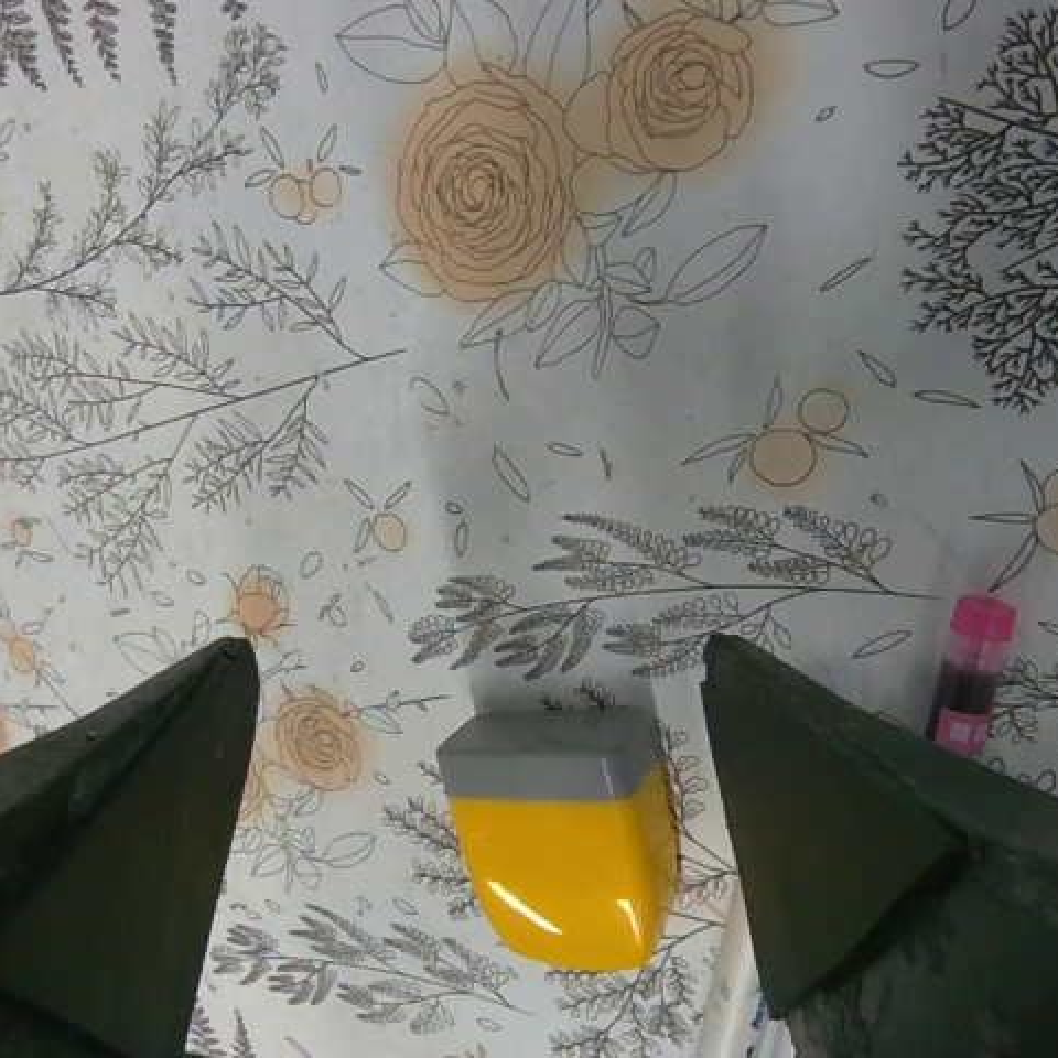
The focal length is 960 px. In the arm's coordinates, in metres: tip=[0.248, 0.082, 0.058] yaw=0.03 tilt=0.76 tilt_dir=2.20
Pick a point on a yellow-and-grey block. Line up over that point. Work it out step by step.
Yellow-and-grey block: pixel (554, 781)
Spot straight below the gripper: (606, 565)
Offset right in the picture ≈ -0.001 m
Offset up in the picture ≈ -0.039 m
Picture right, in the arm's axes = (cos(yaw), sin(yaw)) = (cos(0.03), sin(0.03)) = (1.000, 0.030)
Picture up, in the arm's axes = (-sin(yaw), cos(yaw)) = (-0.030, 1.000)
Move = offset right × picture right + offset up × picture up = -0.001 × (1.000, 0.030) + (-0.039) × (-0.030, 1.000) = (0.000, -0.039) m
New position = tip + move = (0.248, 0.082) + (0.000, -0.039) = (0.248, 0.043) m
Length of the move = √(0.000² + (-0.039)²) = 0.039 m
Lined up already (within 0.02 m)? 0.039 ≥ 0.02, so no
